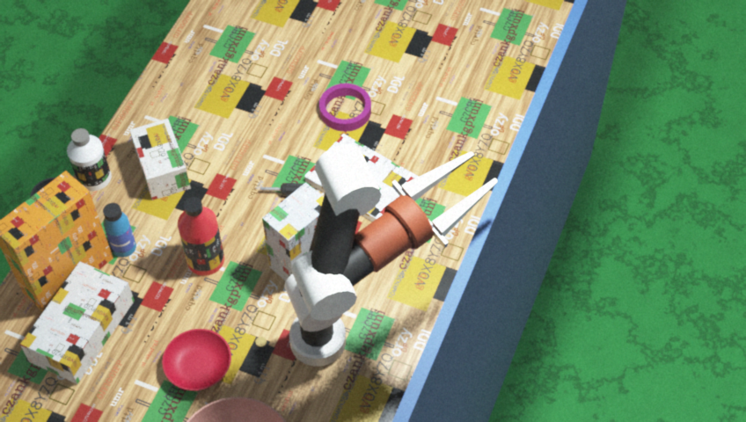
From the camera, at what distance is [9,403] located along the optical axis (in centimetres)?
201.0

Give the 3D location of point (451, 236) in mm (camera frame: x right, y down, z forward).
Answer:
(139, 44, 2182)

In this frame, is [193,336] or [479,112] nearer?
[193,336]

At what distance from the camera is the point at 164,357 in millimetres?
2028

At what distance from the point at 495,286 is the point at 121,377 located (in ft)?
2.191

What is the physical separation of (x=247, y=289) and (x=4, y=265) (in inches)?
52.44

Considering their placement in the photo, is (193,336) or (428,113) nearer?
(193,336)

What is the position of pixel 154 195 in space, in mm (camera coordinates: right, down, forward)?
(-394, -28, 2221)

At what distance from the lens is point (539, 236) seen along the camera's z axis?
8.860 ft

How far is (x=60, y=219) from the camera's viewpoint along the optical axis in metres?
1.975

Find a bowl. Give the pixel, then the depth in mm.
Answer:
[196,359], 2047 mm

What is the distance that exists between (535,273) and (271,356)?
1.020 metres

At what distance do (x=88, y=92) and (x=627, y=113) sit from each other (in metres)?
1.542

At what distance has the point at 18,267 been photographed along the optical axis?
200.1 centimetres

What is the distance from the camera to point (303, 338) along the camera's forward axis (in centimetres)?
201.8

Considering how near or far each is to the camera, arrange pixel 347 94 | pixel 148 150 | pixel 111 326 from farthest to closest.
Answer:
pixel 347 94 → pixel 148 150 → pixel 111 326

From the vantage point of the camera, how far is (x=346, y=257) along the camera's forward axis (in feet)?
5.685

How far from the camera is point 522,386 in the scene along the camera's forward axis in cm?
301.9
